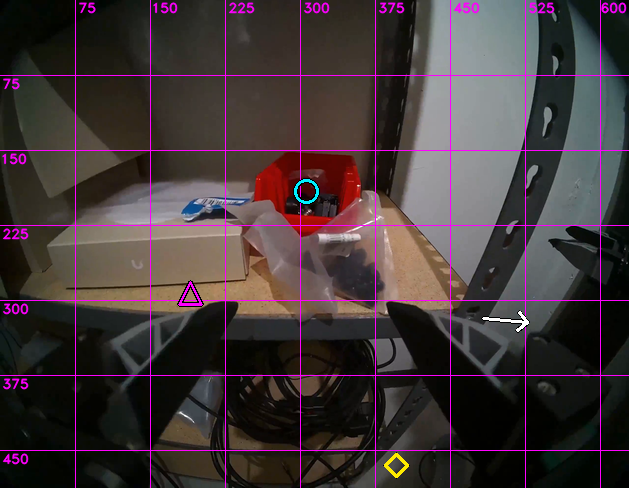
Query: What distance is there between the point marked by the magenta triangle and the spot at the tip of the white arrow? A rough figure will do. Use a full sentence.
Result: A straight line from the point marked by the magenta triangle to the spot at the tip of the white arrow would be 106 cm long.
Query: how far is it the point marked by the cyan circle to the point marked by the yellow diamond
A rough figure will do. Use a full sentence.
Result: In the real scene, the point marked by the cyan circle and the point marked by the yellow diamond are separated by 86 cm, point to point.
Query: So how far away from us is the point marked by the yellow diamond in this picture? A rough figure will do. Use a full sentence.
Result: The point marked by the yellow diamond appears at a camera distance of 62 cm.
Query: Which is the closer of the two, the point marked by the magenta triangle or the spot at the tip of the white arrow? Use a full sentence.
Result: Of the two, the point marked by the magenta triangle and the spot at the tip of the white arrow, the one nearest the camera is the point marked by the magenta triangle.
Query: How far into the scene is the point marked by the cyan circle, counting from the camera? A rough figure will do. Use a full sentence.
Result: The point marked by the cyan circle sits 33 cm from the camera.
